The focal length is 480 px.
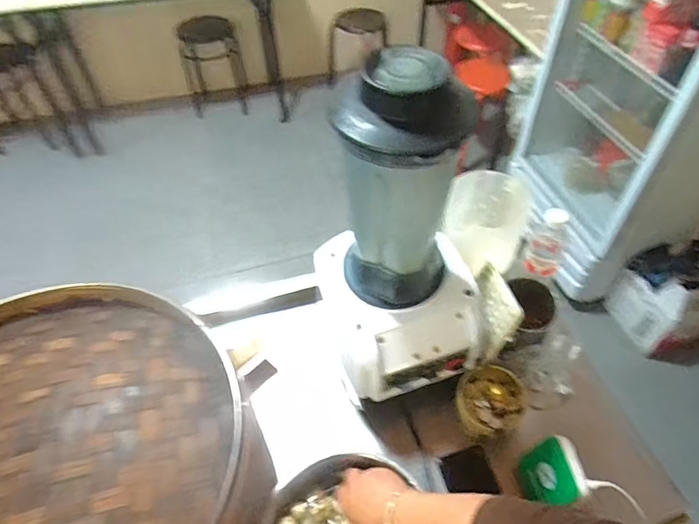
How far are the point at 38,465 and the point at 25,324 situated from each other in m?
0.243

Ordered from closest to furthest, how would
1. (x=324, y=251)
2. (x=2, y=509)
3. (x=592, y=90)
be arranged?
1. (x=2, y=509)
2. (x=324, y=251)
3. (x=592, y=90)

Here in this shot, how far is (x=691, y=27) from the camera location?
127.3 centimetres

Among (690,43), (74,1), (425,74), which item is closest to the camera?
(425,74)

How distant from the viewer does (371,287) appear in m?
0.710

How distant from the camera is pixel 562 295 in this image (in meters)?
2.153

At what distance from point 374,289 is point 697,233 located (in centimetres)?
179.9

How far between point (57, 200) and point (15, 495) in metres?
2.064

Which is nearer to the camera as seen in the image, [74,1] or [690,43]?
[690,43]

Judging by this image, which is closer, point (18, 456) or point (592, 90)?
point (18, 456)

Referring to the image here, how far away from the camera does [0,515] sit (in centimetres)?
53.2

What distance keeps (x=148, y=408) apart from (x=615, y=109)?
6.347 ft

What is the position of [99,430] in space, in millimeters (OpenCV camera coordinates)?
(-290, 198, 584)

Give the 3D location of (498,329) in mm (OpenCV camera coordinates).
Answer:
(253, 115, 786)

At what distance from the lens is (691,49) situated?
1297 mm

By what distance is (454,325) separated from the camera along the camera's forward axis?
0.709 metres

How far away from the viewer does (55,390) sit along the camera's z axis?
2.064ft

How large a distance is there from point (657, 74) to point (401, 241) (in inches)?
54.42

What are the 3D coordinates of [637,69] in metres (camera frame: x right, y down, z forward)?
(0.998, -0.667, 1.570)

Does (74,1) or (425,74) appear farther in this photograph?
(74,1)

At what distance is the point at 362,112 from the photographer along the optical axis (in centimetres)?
50.6

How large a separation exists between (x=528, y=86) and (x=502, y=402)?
162.8 cm

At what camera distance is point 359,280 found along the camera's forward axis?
71.7cm
